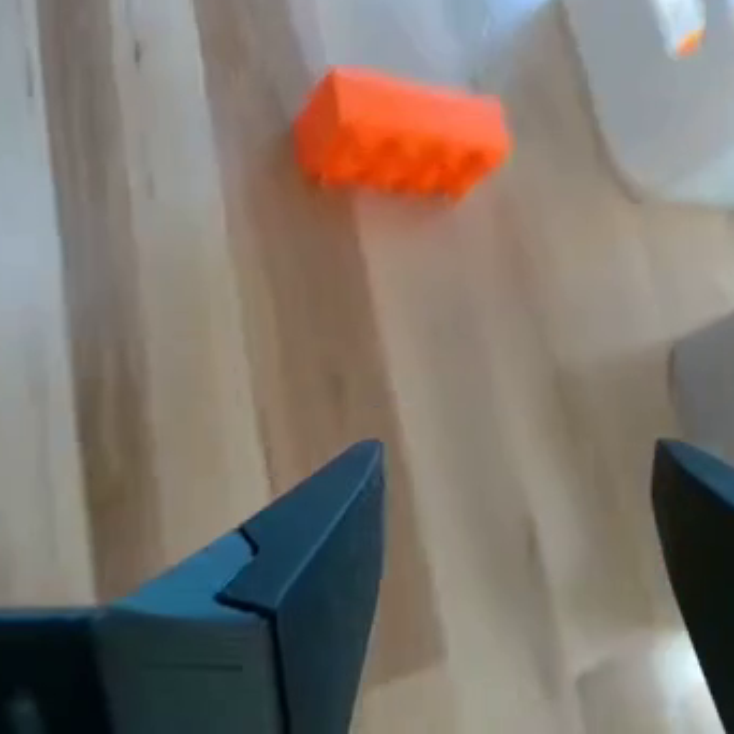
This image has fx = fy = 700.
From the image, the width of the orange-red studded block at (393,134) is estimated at 0.036 meters.
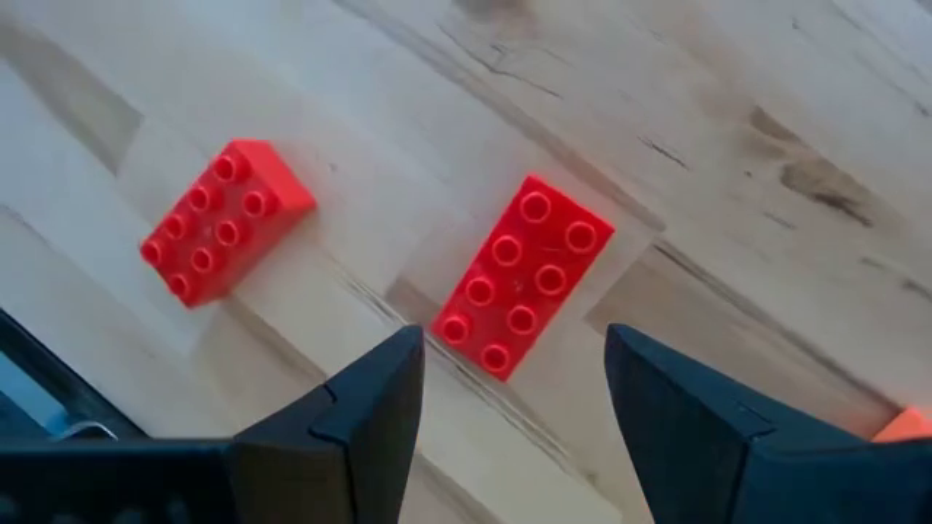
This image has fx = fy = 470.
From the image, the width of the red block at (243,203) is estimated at 0.035 meters.
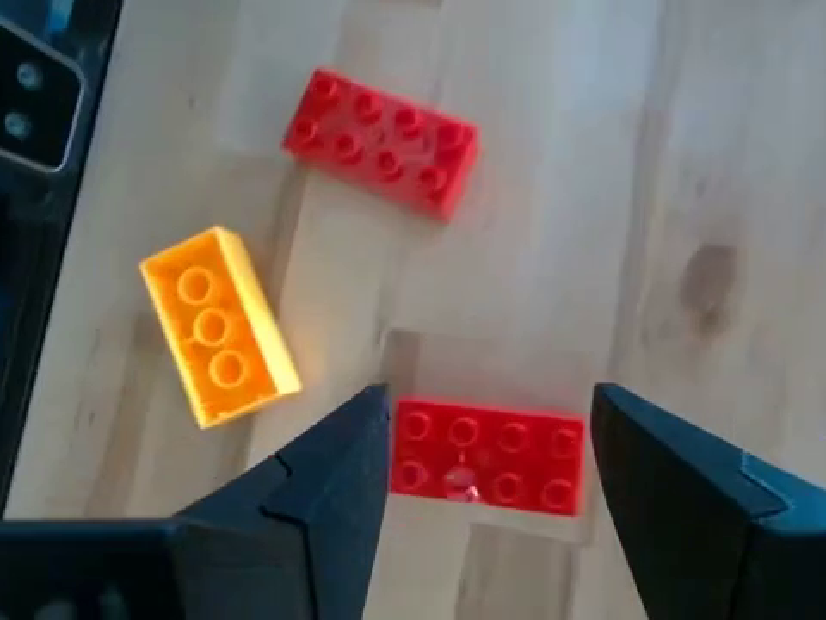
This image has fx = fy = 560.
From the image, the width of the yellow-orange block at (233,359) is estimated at 0.036 meters.
